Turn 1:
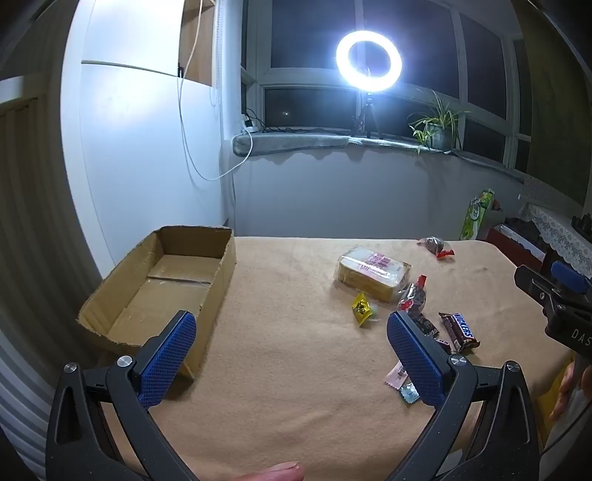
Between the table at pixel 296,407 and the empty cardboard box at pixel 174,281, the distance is 28 cm.
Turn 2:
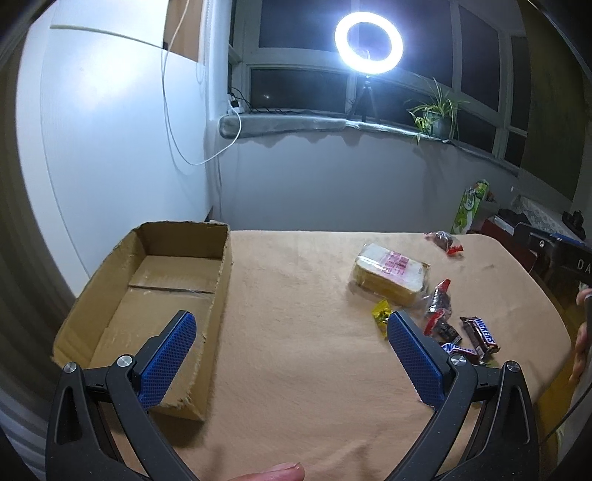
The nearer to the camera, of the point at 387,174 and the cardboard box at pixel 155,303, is the cardboard box at pixel 155,303.
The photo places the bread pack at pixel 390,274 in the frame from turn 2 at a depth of 29 cm.
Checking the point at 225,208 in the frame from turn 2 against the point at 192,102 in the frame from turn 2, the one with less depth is the point at 192,102 in the frame from turn 2.
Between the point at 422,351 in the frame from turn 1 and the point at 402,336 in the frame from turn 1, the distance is 2 cm.
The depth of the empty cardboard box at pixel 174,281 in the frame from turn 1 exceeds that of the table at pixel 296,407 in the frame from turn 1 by 16 cm.
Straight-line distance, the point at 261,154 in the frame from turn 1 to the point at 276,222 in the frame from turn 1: 28 cm.
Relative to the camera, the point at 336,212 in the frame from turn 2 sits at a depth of 86 cm.
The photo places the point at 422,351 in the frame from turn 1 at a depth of 7 cm.
